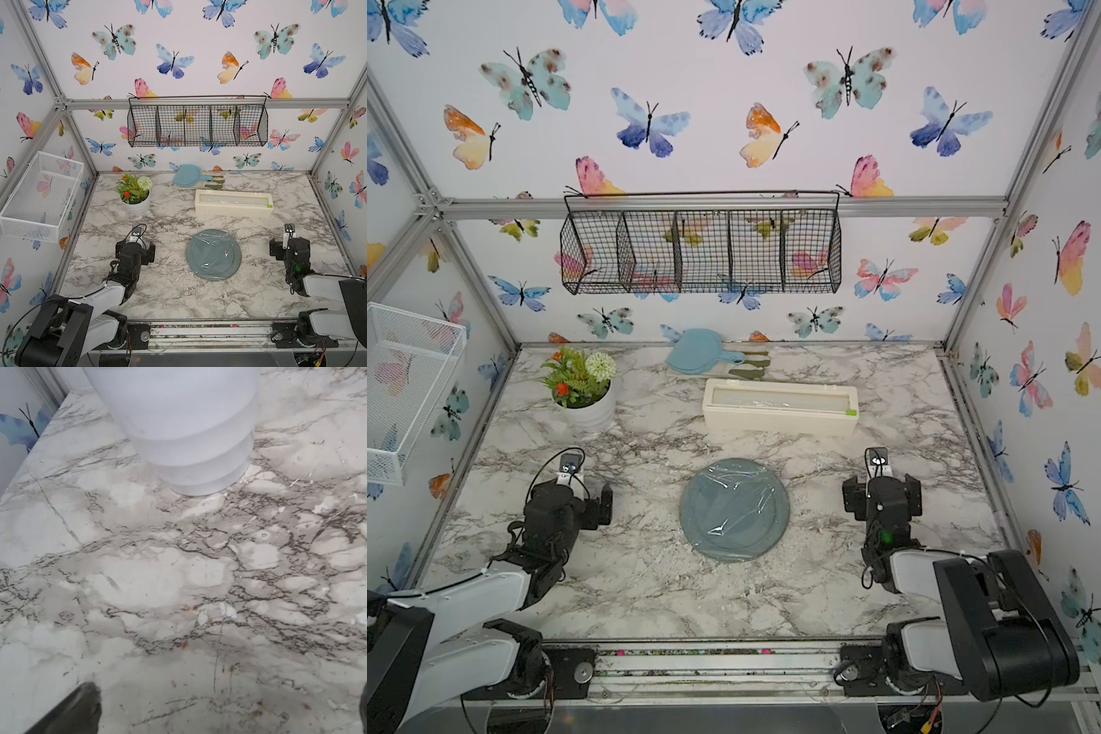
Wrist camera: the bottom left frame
is the camera less than 10 cm away from the white plant pot at (x=182, y=415)
Return a boolean.
Answer:
False
So which is further, point (x=212, y=632) or point (x=200, y=559)?
Answer:
point (x=200, y=559)
Let me know the depth of point (x=145, y=657). Give it in cm. Just the number.
Answer:
17.8
Give me the direct distance from point (x=212, y=657) to the white plant pot at (x=182, y=415). Give it in cm. Just the number.
Answer:
14.2
